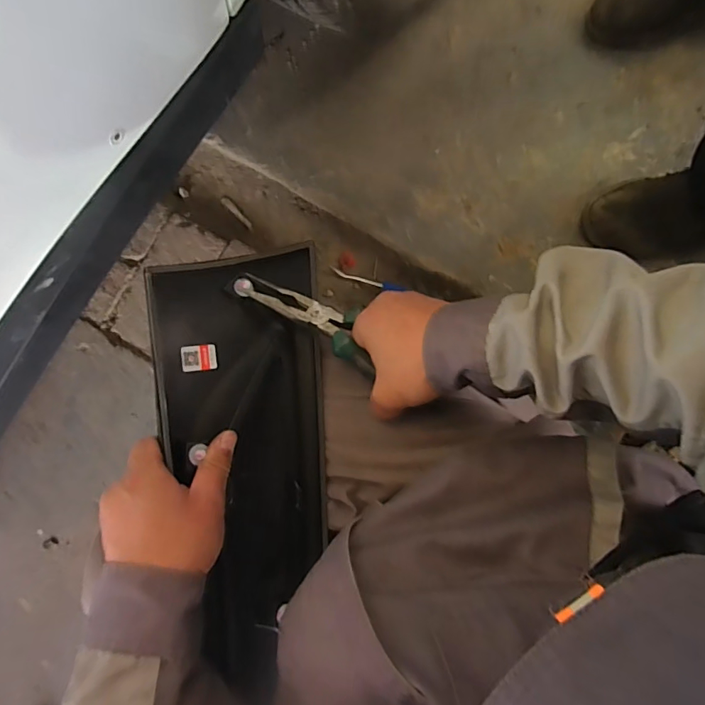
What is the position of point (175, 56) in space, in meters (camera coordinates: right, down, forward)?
(-0.154, -0.257, 0.405)

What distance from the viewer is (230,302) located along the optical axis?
1.339ft

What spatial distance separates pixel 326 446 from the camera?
41.8 centimetres

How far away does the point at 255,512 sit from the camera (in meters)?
0.407

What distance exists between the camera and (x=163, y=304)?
369mm

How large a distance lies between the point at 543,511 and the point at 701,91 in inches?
29.18

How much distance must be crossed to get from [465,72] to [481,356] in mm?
647

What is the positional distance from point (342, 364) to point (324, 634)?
0.216 m

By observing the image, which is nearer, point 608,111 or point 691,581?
point 691,581

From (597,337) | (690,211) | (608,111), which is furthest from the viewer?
(608,111)

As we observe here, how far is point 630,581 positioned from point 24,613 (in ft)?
3.107

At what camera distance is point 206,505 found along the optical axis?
339mm

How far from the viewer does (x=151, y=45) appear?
376 mm

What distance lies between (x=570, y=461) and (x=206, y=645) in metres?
0.322

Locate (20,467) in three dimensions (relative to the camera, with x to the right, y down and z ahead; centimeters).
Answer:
(-55.4, 19.2, 77.6)

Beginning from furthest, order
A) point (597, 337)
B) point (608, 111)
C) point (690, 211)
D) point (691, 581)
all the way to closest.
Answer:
point (608, 111)
point (690, 211)
point (597, 337)
point (691, 581)

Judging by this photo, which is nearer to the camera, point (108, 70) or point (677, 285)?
point (677, 285)

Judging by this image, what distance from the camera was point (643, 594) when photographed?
0.163 meters

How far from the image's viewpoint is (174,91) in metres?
0.432

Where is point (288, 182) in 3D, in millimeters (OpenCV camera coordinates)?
(-106, -281, 772)

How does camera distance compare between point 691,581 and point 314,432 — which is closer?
point 691,581

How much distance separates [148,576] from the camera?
0.302 m

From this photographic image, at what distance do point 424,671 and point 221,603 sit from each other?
0.219m
